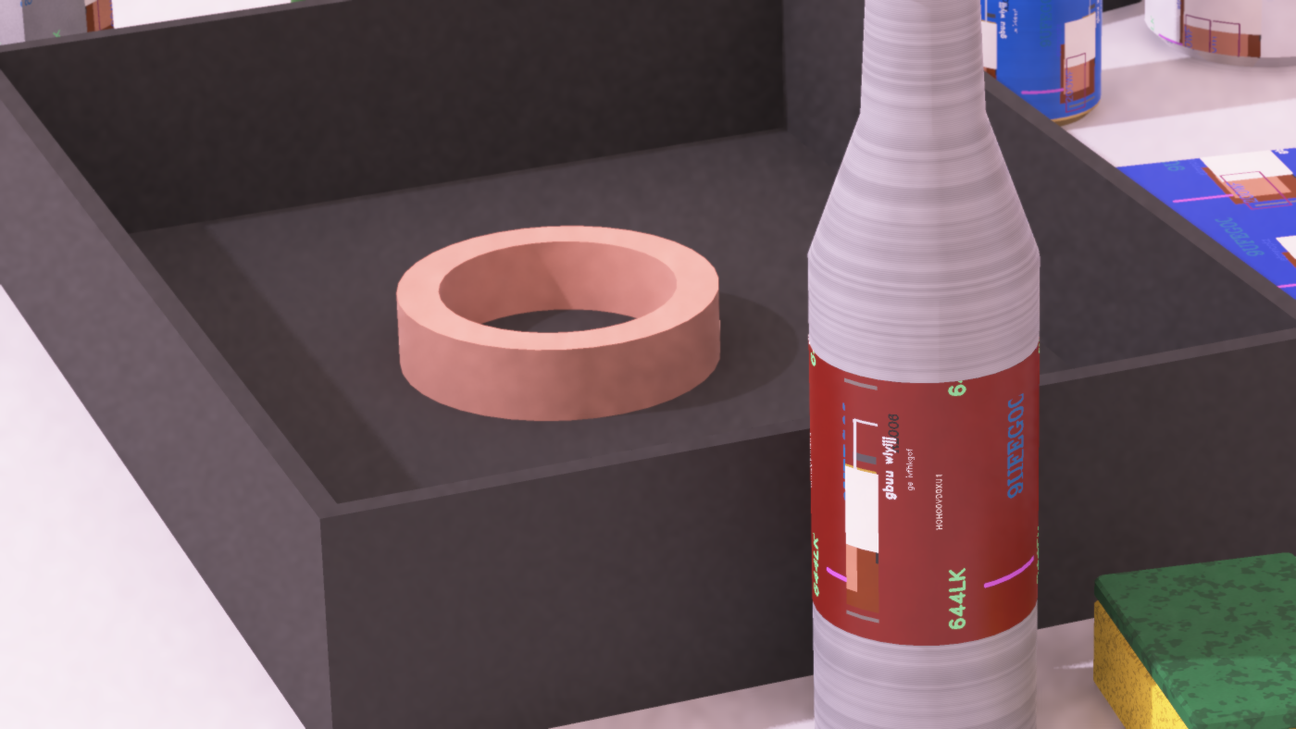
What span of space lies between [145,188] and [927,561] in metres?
0.47

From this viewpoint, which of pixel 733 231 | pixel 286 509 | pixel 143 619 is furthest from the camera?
pixel 733 231

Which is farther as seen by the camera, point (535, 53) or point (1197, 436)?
point (535, 53)

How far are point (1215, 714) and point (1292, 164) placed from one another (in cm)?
41.9

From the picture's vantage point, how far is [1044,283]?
4.872ft

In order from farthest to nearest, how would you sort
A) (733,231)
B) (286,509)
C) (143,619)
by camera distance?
1. (733,231)
2. (143,619)
3. (286,509)

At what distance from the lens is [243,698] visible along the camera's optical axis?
1290mm

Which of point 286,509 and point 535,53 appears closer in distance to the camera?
point 286,509

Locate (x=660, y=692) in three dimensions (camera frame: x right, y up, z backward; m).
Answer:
(0.003, -0.090, -1.278)

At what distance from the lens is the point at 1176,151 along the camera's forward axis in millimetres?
1656

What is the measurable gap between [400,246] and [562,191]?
72 mm

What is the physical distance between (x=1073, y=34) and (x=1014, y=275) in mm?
488

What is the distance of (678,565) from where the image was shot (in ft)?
4.15

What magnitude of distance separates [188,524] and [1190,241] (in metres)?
0.31

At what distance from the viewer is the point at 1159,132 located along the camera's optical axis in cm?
167.4

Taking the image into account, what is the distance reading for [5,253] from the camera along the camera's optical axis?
5.102 feet

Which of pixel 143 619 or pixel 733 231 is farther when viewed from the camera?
pixel 733 231

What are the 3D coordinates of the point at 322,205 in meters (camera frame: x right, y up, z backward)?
(-0.113, 0.055, -1.622)

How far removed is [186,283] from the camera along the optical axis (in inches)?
61.42

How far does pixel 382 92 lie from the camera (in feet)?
5.31

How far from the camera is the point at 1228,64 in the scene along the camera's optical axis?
173.6cm

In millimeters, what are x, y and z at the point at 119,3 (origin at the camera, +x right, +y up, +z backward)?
(-207, 142, -1835)

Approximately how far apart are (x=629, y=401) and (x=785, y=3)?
254 millimetres
